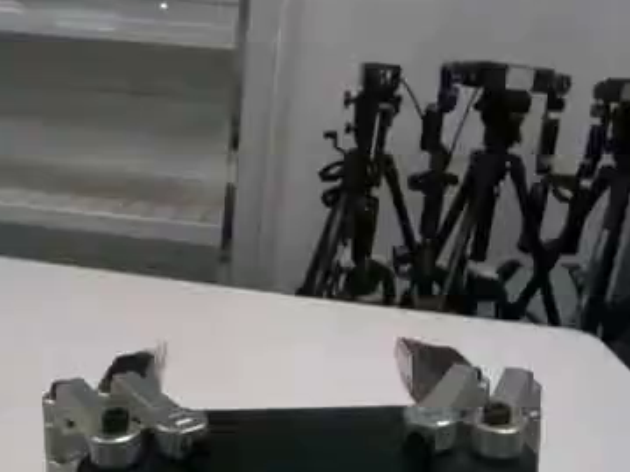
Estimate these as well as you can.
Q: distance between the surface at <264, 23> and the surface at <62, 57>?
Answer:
51.1 centimetres
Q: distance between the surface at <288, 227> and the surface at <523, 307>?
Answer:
63.4 centimetres
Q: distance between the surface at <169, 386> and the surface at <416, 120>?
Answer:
126.7 centimetres
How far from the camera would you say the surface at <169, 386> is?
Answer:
43.2 centimetres
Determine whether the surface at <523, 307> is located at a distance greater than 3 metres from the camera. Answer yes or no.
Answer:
no
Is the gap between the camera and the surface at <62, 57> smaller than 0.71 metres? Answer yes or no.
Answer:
no
